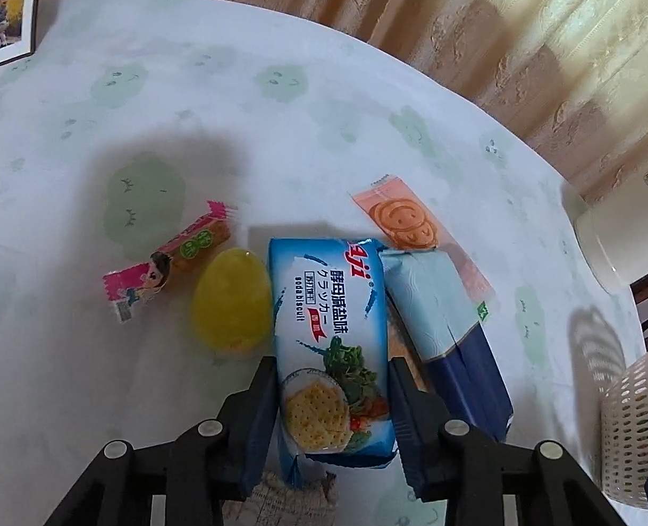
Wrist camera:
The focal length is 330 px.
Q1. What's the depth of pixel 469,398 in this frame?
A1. 12.6 cm.

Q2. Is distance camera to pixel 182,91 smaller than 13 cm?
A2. No

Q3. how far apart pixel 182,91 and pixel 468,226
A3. About 23.9 cm apart.

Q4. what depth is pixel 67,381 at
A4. The depth is 9.7 cm.

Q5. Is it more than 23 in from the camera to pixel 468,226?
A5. No

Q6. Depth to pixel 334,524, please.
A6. It's about 10.8 cm away.

